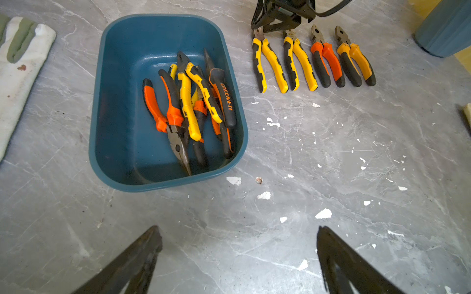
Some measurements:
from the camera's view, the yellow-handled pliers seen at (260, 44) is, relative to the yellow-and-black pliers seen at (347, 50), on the left.
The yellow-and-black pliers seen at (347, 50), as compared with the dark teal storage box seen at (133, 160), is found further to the right in the image.
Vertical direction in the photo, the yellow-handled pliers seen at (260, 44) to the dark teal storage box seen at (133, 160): down.
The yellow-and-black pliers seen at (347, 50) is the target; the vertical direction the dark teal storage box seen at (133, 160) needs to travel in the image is up.
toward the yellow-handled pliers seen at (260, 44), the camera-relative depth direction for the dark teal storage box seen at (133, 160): farther
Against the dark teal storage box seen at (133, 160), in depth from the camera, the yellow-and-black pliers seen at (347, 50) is farther.
